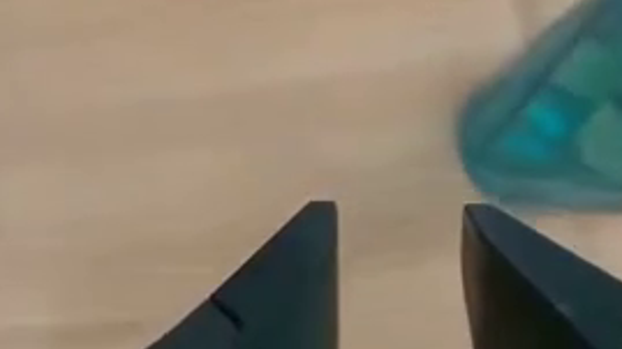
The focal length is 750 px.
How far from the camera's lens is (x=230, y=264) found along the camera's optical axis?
294 mm

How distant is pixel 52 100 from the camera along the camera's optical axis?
288 mm

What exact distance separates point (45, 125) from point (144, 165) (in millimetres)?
39

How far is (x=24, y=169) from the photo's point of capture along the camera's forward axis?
282 mm

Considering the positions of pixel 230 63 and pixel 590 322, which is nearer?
pixel 590 322

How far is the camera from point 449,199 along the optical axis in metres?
0.317

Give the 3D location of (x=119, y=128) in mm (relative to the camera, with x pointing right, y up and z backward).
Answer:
(-73, 18, -292)

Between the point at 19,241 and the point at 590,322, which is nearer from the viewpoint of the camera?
the point at 590,322

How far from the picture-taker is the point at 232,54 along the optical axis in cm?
30.6

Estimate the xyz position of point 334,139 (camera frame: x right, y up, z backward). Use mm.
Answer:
(10, 15, -310)

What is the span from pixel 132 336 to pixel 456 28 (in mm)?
184

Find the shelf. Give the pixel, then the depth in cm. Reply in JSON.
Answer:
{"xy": [193, 86], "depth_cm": 30.0}

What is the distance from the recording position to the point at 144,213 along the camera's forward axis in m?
0.290

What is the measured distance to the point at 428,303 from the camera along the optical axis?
1.015 ft

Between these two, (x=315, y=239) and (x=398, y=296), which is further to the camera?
(x=398, y=296)

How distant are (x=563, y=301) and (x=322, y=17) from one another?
0.254 m

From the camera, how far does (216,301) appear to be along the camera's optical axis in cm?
7.5

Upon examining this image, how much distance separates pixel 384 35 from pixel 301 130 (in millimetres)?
57
